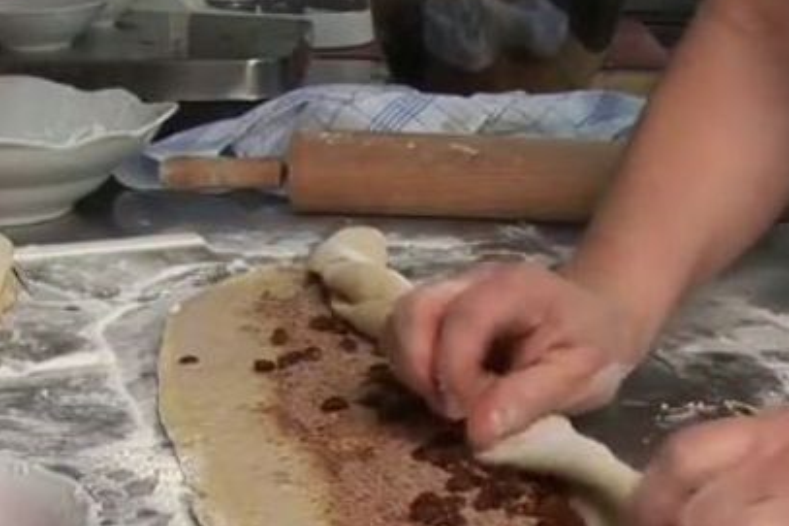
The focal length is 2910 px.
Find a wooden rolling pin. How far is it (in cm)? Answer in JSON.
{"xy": [417, 177], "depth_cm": 196.7}
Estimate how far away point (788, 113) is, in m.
1.73
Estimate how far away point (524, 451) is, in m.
1.52
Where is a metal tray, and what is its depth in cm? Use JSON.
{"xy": [136, 59], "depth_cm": 218.1}
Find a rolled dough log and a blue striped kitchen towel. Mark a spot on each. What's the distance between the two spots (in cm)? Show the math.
Rolled dough log: at (522, 449), depth ~ 151.8 cm
Blue striped kitchen towel: at (386, 119), depth ~ 209.6 cm
Offset across the image ~ 26.9 cm
Depth offset = 209.6 - 151.8 = 57.8 cm
Distance = sqrt(offset across the image**2 + depth offset**2) = sqrt(26.9**2 + 57.8**2) = 63.8 cm
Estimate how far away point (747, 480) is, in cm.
134.5
